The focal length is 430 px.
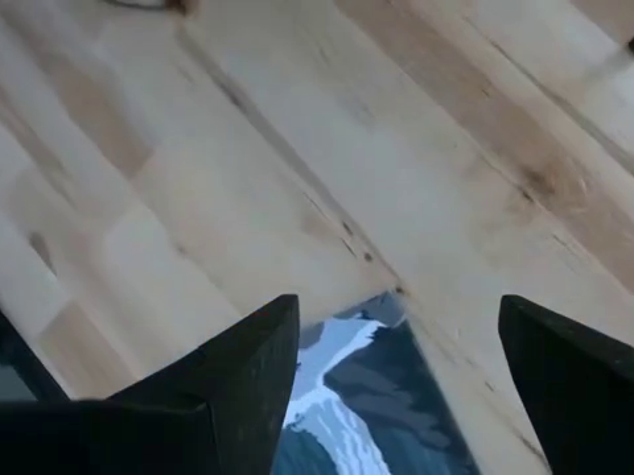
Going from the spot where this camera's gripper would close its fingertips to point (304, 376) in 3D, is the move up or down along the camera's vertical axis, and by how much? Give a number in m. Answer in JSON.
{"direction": "down", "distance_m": 0.066}

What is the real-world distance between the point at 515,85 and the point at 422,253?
10.8 centimetres

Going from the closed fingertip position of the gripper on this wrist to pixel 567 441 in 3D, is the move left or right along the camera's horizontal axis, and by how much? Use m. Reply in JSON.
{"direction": "right", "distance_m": 0.023}

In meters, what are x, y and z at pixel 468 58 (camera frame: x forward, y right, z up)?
(0.235, 0.086, 0.102)

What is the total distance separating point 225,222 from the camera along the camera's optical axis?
0.281m

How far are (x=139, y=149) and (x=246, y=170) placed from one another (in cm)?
7.9

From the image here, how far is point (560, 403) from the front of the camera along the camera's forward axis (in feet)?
0.245

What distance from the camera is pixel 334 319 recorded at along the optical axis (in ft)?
0.847

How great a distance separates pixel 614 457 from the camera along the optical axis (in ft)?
0.199

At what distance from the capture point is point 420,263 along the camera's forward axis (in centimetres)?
24.5

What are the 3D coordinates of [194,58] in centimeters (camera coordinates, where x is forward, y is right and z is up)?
(28.5, -7.8, 11.6)

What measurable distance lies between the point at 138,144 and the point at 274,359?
0.255m

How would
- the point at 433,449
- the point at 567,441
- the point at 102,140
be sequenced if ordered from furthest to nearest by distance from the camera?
the point at 102,140, the point at 433,449, the point at 567,441

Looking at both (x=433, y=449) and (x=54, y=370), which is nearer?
(x=433, y=449)

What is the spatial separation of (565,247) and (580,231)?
11mm

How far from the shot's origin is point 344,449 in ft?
0.843

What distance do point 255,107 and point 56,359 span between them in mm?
228

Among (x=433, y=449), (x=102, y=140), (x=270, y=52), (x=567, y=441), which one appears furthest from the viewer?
(x=102, y=140)

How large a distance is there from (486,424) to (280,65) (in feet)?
0.812

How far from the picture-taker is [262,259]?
0.274 meters

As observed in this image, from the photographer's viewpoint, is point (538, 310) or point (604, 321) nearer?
point (538, 310)

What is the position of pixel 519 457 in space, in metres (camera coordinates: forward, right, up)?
(0.230, 0.115, -0.125)

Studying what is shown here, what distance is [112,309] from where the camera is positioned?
12.06 inches

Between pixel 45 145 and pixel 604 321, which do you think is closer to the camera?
pixel 604 321

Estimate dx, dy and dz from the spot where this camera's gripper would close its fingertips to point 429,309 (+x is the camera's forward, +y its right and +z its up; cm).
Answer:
(13.6, 4.4, -2.3)

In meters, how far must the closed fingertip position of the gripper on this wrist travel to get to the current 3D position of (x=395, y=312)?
0.146

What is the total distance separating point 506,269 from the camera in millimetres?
230
